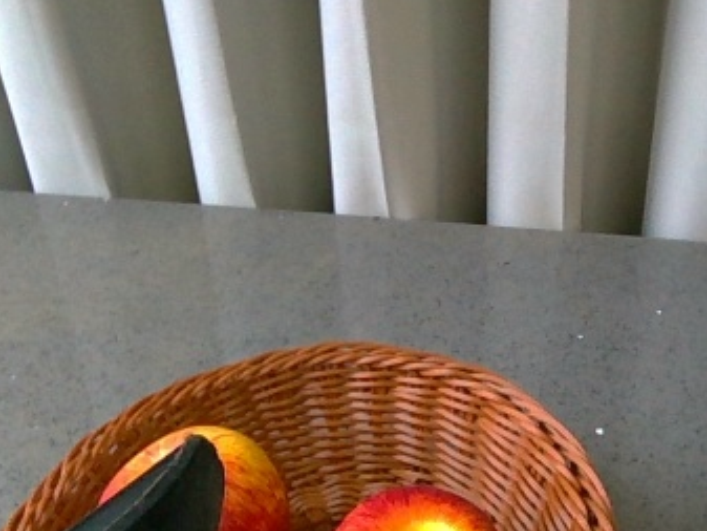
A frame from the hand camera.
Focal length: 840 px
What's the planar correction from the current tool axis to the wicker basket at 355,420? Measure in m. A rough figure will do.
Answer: Left by 0.07 m; down by 0.20 m.
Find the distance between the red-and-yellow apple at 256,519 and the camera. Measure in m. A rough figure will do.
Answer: About 0.32 m.
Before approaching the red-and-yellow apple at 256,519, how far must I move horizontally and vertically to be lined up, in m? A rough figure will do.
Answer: Left by 0.09 m; down by 0.17 m.
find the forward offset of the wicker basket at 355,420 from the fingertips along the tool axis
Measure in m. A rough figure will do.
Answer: About 0.25 m.
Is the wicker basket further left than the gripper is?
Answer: Yes.
